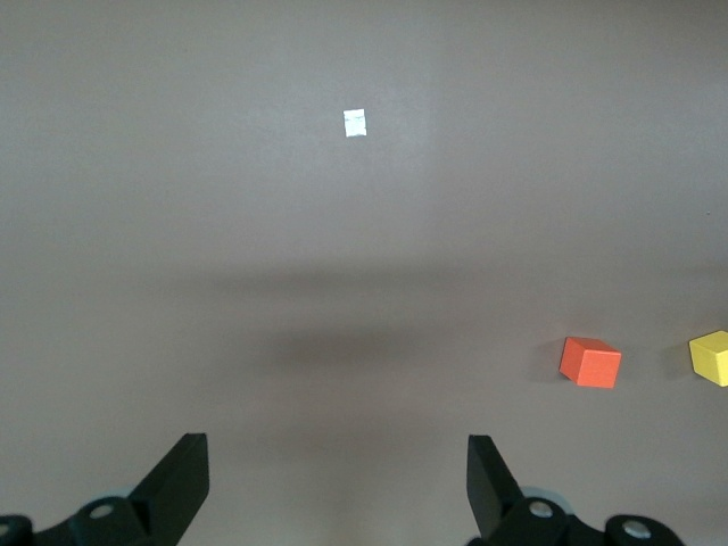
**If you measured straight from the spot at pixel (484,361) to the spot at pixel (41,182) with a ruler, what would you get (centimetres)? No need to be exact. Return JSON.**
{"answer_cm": 58}

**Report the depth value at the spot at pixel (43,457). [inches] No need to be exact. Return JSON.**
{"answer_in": 23}

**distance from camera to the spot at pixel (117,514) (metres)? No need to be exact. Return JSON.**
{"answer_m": 0.10}

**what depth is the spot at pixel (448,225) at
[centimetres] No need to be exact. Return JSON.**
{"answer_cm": 55}

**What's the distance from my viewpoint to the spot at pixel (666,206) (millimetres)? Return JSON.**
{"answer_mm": 560}

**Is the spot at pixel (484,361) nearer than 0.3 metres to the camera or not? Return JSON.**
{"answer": false}

